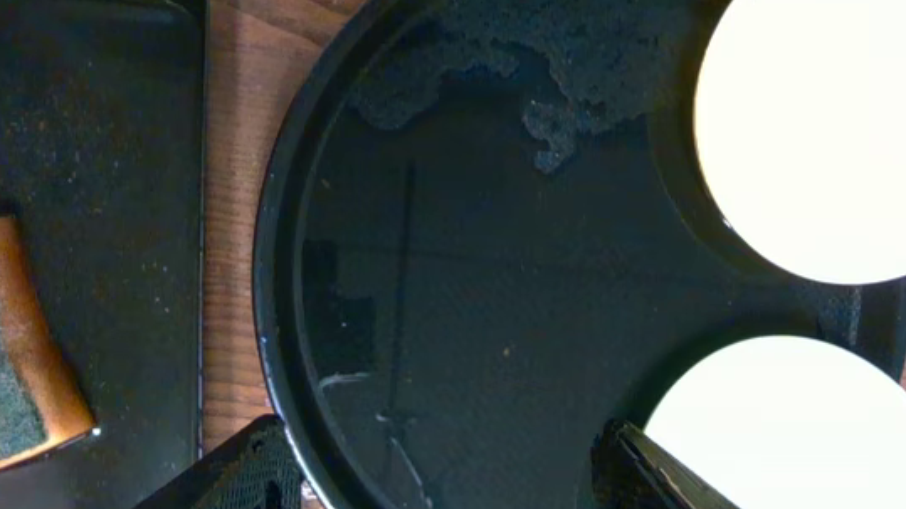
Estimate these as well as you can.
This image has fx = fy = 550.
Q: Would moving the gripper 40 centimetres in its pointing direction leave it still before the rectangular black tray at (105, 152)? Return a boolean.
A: False
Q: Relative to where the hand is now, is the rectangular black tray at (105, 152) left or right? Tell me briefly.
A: Looks like left.
